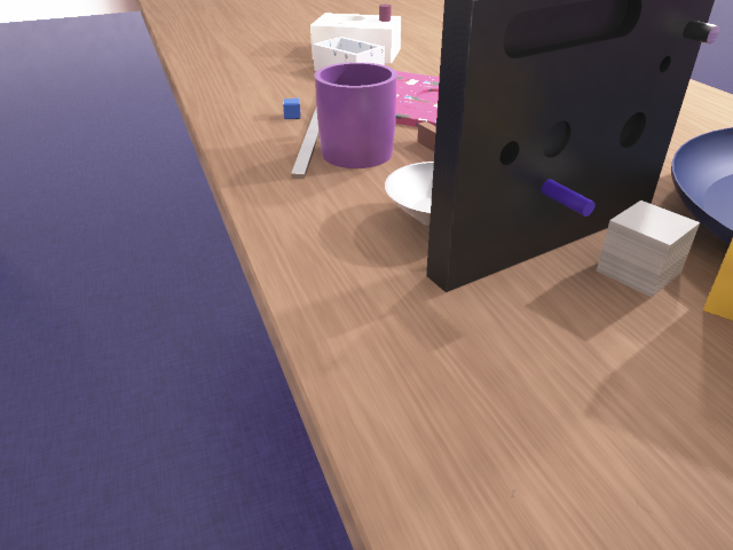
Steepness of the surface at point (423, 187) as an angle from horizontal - 44°
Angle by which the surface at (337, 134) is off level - 88°
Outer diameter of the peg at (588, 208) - 10 millimeters
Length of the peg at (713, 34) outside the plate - 16 millimeters
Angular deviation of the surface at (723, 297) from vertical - 0°
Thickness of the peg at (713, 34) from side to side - 11 millimeters
